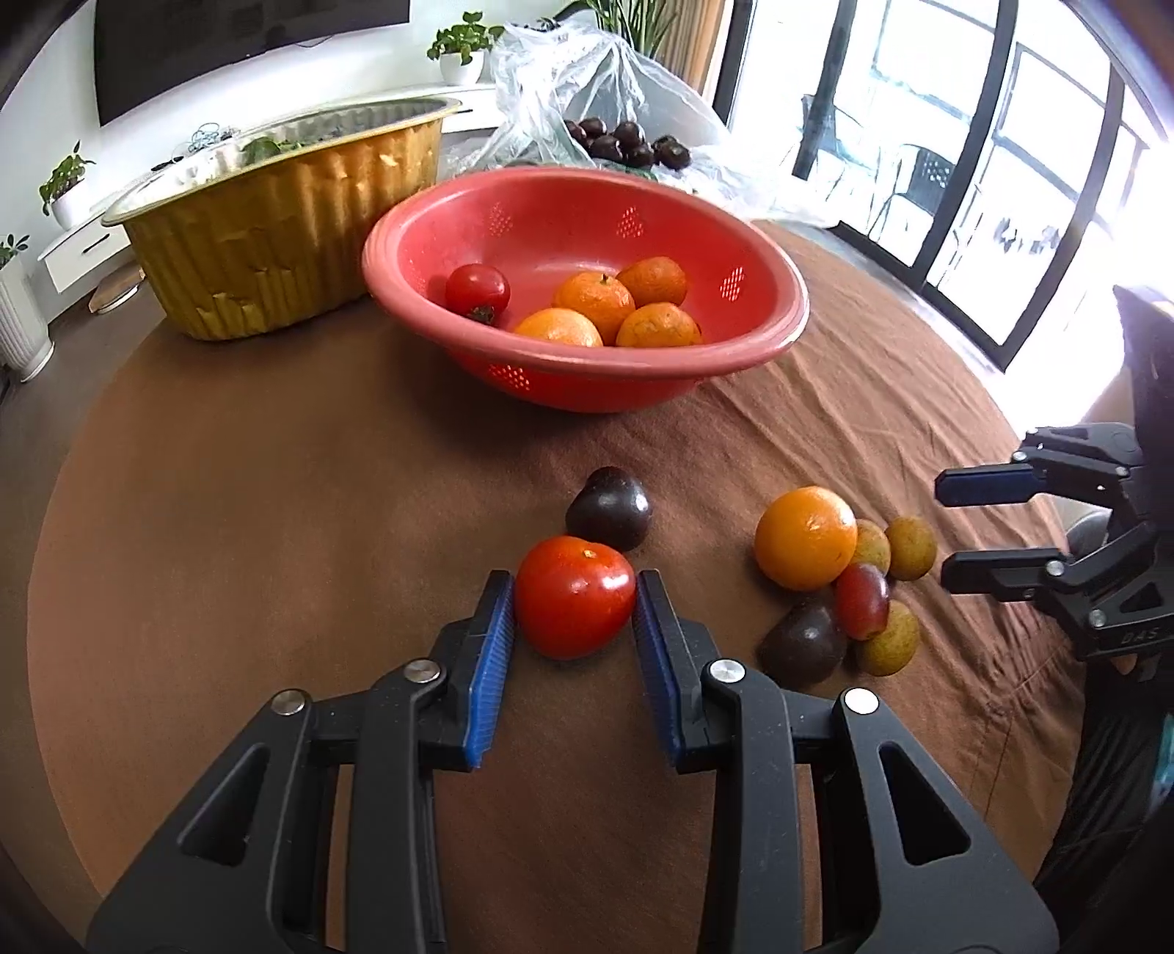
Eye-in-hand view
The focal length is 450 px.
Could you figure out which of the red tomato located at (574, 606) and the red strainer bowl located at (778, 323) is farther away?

Probably the red strainer bowl.

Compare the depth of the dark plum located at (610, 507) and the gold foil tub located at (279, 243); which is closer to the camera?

That's the dark plum.

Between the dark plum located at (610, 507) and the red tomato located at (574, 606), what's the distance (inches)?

roughly 1.7 inches

